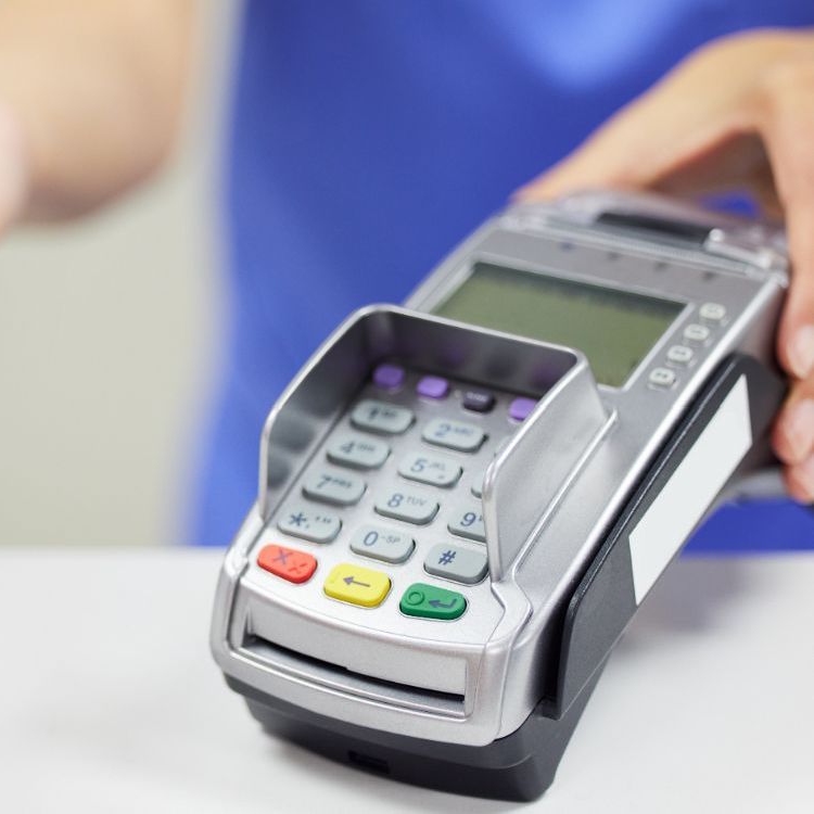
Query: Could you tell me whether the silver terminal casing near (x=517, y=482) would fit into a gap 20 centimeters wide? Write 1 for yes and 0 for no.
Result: 1
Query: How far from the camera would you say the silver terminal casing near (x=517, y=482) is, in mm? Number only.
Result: 573
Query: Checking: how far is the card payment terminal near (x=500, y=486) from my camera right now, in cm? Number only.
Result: 56.5
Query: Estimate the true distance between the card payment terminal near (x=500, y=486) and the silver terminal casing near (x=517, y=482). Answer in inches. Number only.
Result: 0.4
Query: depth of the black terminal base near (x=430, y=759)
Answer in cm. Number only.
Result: 58.1
